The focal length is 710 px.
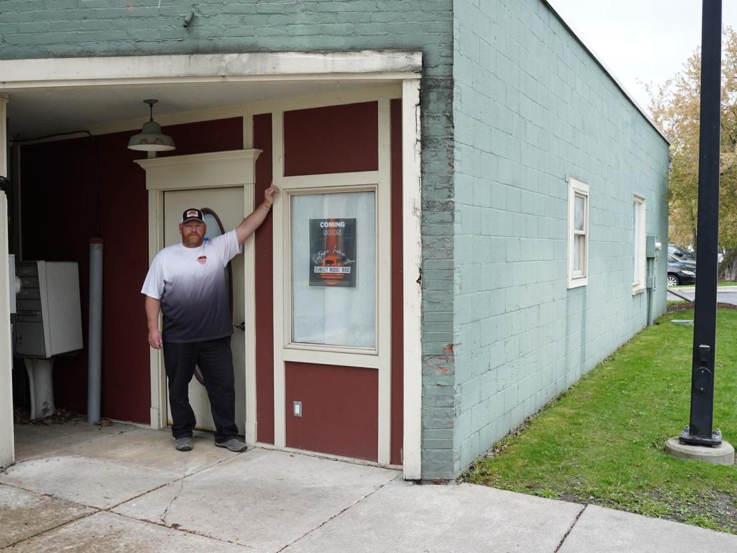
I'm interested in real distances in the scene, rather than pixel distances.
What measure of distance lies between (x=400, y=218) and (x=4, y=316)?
3233mm

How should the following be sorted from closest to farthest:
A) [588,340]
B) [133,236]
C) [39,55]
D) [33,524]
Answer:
[33,524] < [39,55] < [133,236] < [588,340]

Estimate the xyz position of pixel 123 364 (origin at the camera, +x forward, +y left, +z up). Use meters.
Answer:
(7.21, 2.47, -0.89)

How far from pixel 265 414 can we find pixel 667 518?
3285 millimetres

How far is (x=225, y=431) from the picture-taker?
6193 mm

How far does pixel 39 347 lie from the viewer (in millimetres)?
7035

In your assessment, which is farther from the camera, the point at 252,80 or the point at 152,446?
the point at 152,446

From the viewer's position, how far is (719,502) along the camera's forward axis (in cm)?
486

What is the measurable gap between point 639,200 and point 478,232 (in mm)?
8987

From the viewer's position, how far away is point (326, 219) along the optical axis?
19.5 feet

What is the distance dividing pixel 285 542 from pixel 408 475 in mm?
1314

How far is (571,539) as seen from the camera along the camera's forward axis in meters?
4.25

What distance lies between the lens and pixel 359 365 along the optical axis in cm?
573

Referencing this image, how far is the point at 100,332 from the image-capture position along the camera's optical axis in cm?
718

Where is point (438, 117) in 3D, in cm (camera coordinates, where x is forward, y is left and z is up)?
(516, -51, 115)

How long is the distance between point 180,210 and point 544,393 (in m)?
4.20

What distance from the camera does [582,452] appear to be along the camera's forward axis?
599 cm

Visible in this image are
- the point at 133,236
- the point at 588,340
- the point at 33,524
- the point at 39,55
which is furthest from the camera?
the point at 588,340

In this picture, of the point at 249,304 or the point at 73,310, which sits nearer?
the point at 249,304

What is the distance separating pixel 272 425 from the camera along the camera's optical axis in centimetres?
618

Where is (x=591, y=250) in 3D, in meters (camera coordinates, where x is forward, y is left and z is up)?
(9.58, -3.01, 0.35)

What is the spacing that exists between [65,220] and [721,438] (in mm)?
6724

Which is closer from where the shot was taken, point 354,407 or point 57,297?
point 354,407
